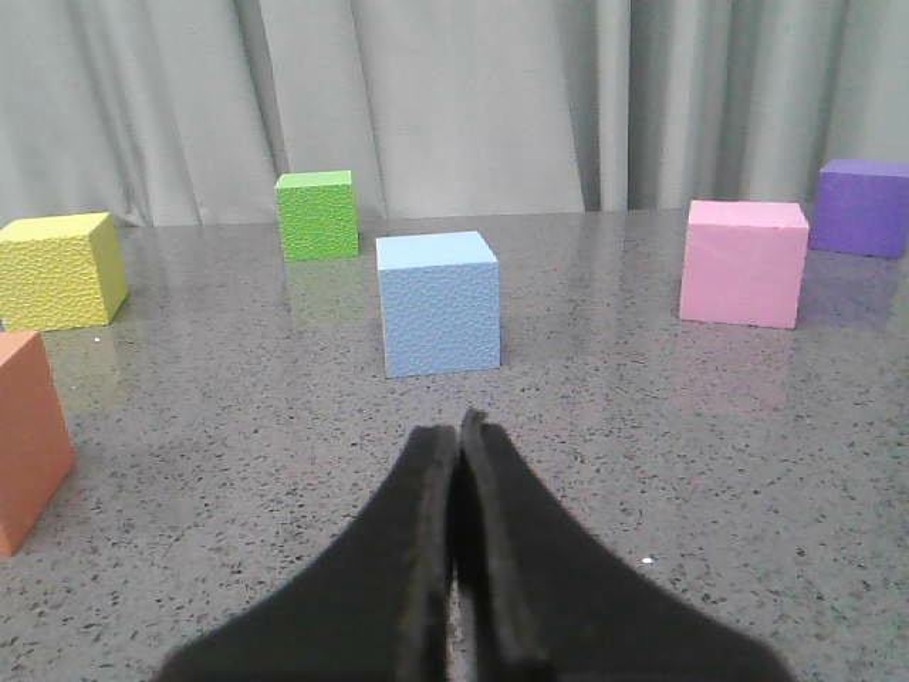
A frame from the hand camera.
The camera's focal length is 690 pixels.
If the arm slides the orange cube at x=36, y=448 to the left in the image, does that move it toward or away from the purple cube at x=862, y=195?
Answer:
Away from
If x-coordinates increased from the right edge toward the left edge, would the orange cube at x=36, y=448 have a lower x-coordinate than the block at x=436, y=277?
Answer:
No
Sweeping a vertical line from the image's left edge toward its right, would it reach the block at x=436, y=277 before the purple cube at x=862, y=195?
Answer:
Yes
